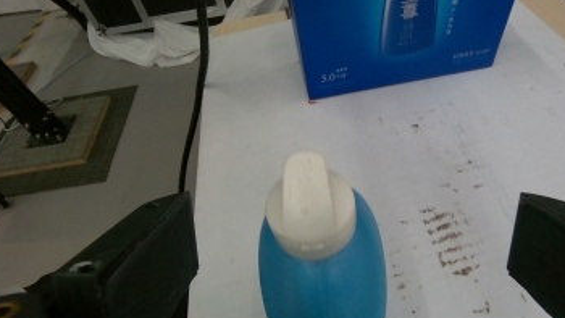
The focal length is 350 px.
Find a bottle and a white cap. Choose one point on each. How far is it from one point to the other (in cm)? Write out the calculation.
Bottle: pixel (320, 252), depth ≈ 12.3 cm
White cap: pixel (310, 199), depth ≈ 11.9 cm
Offset in the image plane ≈ 1.9 cm
Depth offset = 12.3 − 11.9 = 0.4 cm
Straight-line distance = √(offset in the image plane² + depth offset²) = √(1.9² + 0.4²) = 1.9 cm
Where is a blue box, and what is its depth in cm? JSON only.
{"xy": [380, 39], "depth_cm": 40.2}
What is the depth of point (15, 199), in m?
1.332
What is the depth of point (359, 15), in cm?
37.6
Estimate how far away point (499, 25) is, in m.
0.410
